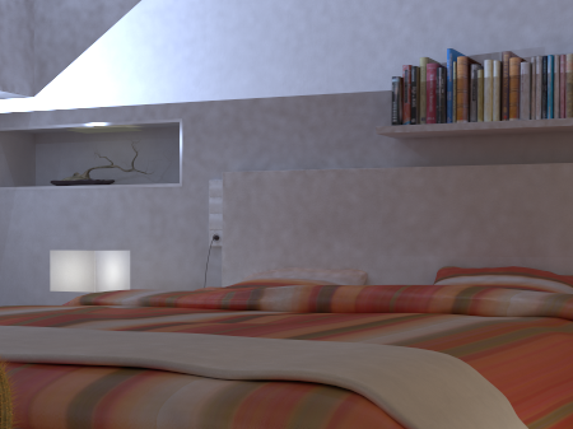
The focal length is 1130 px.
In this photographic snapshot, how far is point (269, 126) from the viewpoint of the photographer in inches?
190

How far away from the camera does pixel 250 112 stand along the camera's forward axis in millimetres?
4861

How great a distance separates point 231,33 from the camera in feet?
16.1

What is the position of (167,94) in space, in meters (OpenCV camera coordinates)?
(-0.53, -0.53, 5.03)

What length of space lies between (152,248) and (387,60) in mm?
1348

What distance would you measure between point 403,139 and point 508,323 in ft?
6.00

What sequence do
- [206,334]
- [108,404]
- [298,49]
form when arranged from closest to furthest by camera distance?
[108,404]
[206,334]
[298,49]

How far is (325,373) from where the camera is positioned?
1641 mm

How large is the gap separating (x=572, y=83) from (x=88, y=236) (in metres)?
2.30

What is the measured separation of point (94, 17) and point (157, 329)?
294 centimetres

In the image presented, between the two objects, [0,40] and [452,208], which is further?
[0,40]

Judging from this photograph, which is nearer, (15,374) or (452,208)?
(15,374)

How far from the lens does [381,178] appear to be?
4.49 meters

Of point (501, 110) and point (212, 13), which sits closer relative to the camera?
point (501, 110)

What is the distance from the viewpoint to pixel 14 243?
17.6 ft

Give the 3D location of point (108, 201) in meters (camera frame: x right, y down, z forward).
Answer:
(-0.81, -0.06, 5.16)

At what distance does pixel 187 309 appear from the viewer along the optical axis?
3.55 meters

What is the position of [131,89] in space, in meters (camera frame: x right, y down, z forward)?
(-0.70, -0.56, 5.11)

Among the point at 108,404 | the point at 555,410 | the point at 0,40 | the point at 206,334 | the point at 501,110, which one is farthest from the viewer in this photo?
the point at 0,40

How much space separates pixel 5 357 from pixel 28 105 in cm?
363

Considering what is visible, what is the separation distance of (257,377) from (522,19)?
3.02 m

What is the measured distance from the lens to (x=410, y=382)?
1711mm

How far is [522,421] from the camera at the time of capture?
6.50ft
